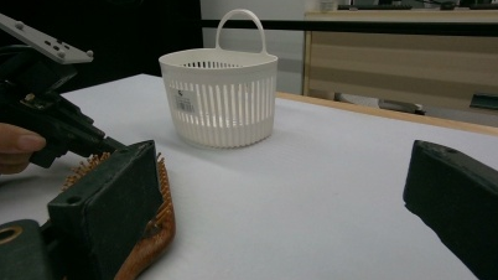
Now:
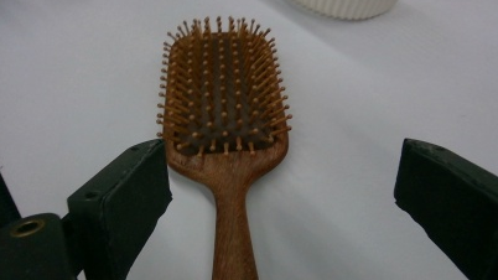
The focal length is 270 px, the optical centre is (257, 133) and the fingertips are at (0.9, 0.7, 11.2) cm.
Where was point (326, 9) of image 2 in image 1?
[217, 143]
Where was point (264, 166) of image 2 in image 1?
[149, 252]
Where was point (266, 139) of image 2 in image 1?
[149, 229]
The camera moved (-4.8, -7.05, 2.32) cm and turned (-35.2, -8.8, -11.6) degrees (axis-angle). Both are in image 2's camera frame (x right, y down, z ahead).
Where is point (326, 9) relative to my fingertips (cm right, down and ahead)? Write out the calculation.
Same point in image 1: (217, 143)
Lens distortion: small
Without the rotation = (217, 143) rotated by (35.2, 8.8, 11.6) degrees = (274, -47)
Shift in y = -47 - 9 = -56 px
Pixels from centre = -47 - 133 = -180 px
Depth = (focal length * move down - pixels from centre * move ahead) / shift = (270 * (-7.05) - (-180) * 2.32) / (-56) = (-1903.5 - (-417.6)) / (-56) = -1485.9 / (-56) = 26.5 cm
Right of the camera = (x - centre x) * depth / focal length = (326 - 257) * 26.5 / 270 = 6.8 cm
Down from the camera = (y - centre y) * depth / focal length = (9 - 133) * 26.5 / 270 = -12.2 cm
Offset = (right, down, depth) - fingertips = (6.8, -12.2, 26.5) - (0.9, 0.7, 11.2) = (5.9, -12.9, 15.3) cm
Between the fingers? no
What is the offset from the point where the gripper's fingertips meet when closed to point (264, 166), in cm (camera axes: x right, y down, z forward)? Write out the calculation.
Same point in image 1: (149, 252)
Lens distortion: small
Without the rotation = (149, 252) rotated by (35.2, 8.8, 11.6) degrees = (196, 60)
Shift in y = 60 - 166 = -106 px
Pixels from centre = 60 - 133 = -73 px
Depth = (focal length * move down - pixels from centre * move ahead) / shift = (270 * (-7.05) - (-73) * 2.32) / (-106) = (-1903.5 - (-169.36)) / (-106) = -1734.14 / (-106) = 16.4 cm
Right of the camera = (x - centre x) * depth / focal length = (264 - 257) * 16.4 / 270 = 0.4 cm
Down from the camera = (y - centre y) * depth / focal length = (166 - 133) * 16.4 / 270 = 2.0 cm
Offset = (right, down, depth) - fingertips = (0.4, 2.0, 16.4) - (0.9, 0.7, 11.2) = (-0.5, 1.3, 5.2) cm
Between the fingers? no
